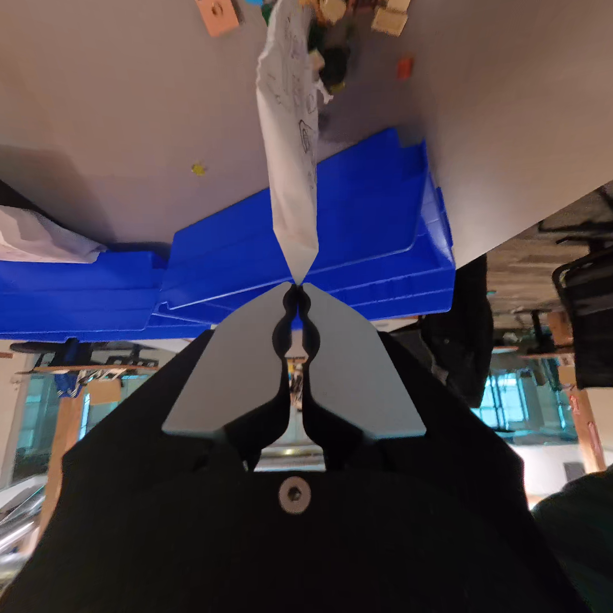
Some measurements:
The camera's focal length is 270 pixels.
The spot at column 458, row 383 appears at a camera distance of 110.5 centimetres.
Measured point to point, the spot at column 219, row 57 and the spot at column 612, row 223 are 222.1 centimetres apart.
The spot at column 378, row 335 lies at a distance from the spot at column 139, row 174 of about 25.4 centimetres.
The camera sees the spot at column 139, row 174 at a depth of 23.5 centimetres.
